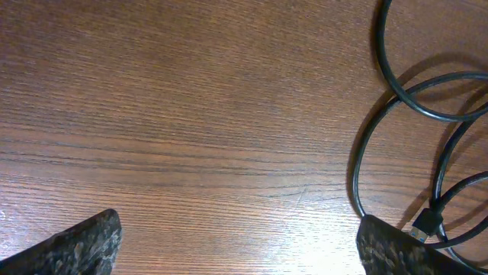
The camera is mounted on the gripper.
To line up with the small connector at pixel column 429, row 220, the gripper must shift right.
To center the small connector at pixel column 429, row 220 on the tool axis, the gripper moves 6 inches right and 3 inches down.
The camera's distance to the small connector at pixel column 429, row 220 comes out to 8 inches.
